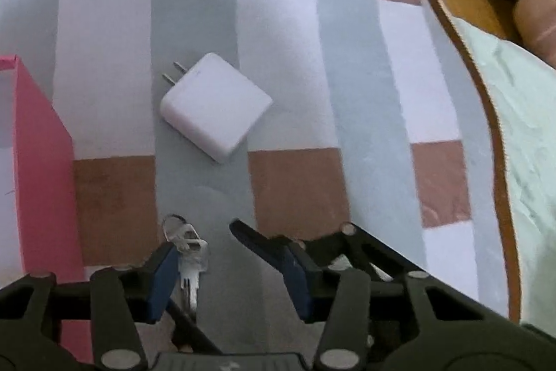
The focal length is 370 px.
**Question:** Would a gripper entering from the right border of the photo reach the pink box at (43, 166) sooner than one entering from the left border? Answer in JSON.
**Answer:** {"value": "no"}

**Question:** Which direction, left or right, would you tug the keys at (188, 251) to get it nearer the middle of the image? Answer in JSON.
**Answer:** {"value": "right"}

